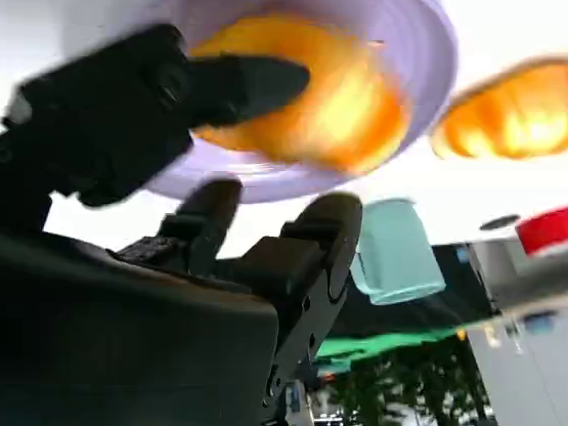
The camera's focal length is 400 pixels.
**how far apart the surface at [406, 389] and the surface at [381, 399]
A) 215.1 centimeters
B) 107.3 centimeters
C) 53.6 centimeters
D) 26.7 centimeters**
D)

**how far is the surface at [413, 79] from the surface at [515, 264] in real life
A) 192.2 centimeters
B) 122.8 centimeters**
A)

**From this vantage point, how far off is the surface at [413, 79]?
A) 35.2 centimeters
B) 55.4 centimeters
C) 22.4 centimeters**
C)

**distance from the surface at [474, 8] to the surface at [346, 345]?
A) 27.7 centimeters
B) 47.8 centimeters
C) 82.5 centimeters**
C)

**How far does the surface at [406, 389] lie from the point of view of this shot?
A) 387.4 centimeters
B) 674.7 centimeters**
A)

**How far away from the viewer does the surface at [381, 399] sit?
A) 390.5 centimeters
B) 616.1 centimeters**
A)

